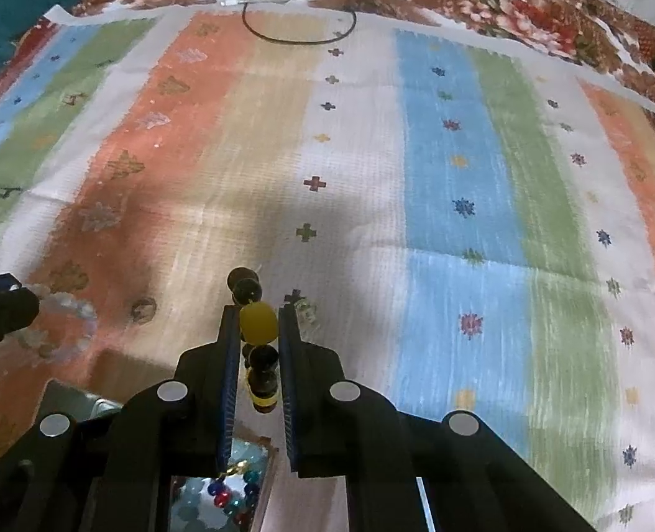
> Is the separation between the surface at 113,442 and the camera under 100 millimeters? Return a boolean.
true
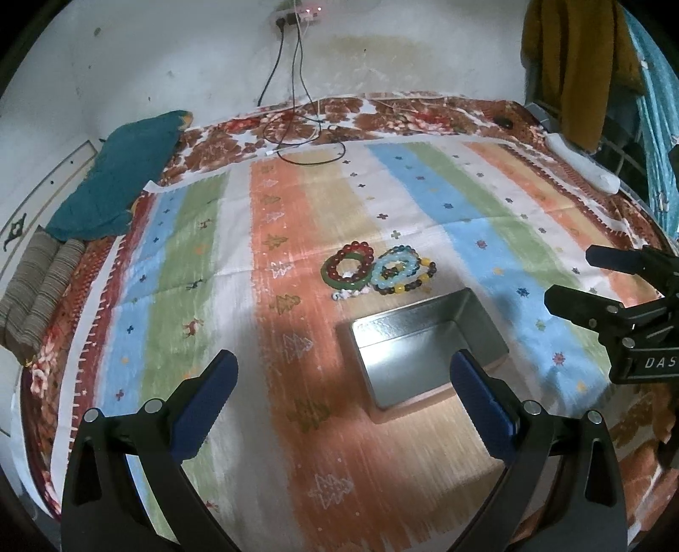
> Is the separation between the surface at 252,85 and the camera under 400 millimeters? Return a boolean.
false
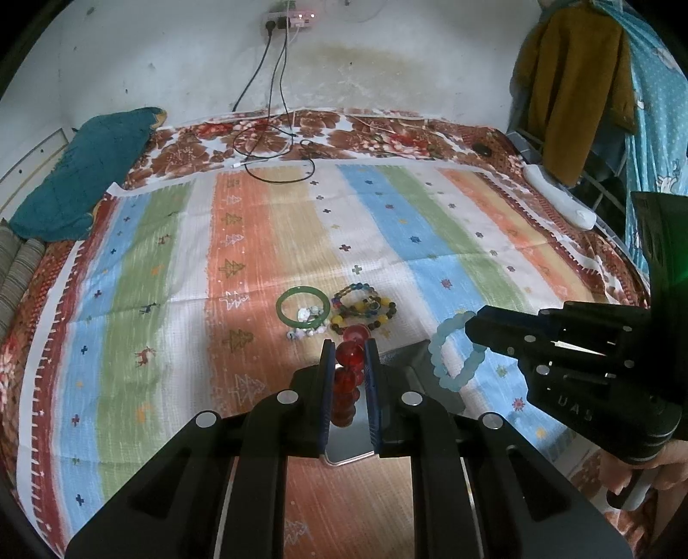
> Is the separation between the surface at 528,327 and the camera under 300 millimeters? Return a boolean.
true
